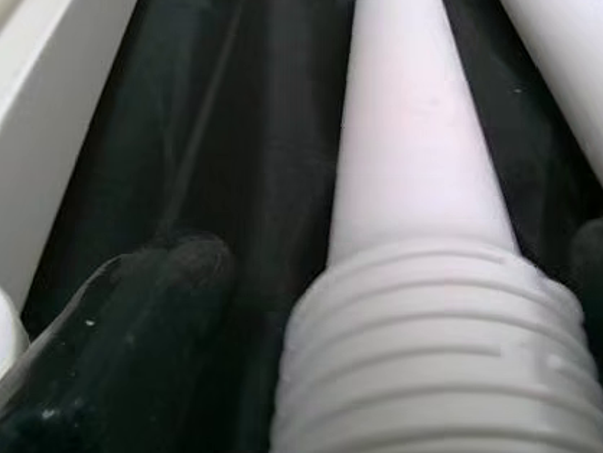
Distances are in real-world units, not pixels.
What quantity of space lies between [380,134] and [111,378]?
0.08 m

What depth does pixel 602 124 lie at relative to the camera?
5.39 inches

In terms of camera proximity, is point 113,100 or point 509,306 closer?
point 509,306

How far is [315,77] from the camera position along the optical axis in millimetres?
196

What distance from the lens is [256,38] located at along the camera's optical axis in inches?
8.60

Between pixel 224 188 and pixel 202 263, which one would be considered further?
pixel 224 188

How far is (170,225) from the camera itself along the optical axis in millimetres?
148

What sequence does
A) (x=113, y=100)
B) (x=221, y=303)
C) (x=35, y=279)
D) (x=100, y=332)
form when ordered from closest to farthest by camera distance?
1. (x=100, y=332)
2. (x=221, y=303)
3. (x=35, y=279)
4. (x=113, y=100)

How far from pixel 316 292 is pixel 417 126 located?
0.157ft

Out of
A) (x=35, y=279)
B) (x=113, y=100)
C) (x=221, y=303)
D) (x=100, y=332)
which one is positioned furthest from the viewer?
(x=113, y=100)

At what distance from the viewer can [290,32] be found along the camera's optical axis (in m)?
0.22

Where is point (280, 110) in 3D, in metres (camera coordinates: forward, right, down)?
(0.182, -0.006, -0.036)

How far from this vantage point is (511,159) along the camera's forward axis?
163mm

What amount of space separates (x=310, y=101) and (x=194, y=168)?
0.148ft

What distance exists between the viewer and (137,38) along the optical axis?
22.4cm

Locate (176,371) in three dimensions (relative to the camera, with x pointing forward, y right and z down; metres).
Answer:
(0.076, -0.016, 0.018)

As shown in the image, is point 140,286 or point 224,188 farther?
point 224,188

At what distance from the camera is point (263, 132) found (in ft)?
0.57

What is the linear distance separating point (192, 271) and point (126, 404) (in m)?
0.02

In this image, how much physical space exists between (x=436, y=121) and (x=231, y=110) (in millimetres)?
80

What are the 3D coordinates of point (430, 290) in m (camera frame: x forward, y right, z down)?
(0.077, 0.017, 0.008)

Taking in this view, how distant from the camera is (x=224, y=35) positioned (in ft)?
0.72

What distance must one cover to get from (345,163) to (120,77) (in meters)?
0.11
